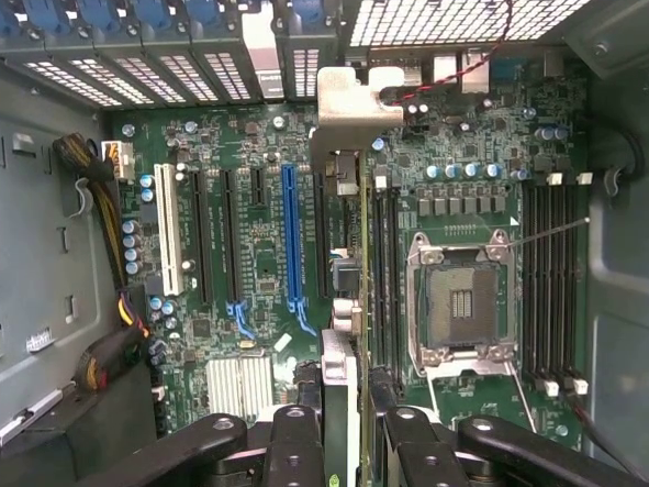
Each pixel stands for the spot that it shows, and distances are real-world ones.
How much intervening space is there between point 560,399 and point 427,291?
0.426 feet

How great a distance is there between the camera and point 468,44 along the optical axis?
25.6 centimetres

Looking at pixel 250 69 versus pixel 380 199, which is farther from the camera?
pixel 380 199

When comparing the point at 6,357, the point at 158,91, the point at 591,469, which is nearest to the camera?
the point at 591,469

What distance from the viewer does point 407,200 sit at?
11.71 inches

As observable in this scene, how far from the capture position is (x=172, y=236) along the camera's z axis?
11.08 inches

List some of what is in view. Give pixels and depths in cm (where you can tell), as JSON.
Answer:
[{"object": "gpu", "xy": [345, 114]}, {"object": "motherboard", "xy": [253, 269], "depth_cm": 29.6}]

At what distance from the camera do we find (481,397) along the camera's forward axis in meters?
0.31

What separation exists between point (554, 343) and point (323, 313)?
166 millimetres

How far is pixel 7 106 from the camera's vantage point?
19.4 centimetres

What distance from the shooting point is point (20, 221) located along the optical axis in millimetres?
198

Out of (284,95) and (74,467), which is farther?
(284,95)

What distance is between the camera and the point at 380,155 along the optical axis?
0.966ft

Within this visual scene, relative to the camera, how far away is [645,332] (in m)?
0.26

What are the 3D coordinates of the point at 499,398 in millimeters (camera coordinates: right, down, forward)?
(127, 113, 313)

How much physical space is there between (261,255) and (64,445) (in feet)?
0.51

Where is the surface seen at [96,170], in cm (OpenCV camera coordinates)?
(-12.2, -3.9, 22.8)

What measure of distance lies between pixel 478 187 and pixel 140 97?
0.737 ft
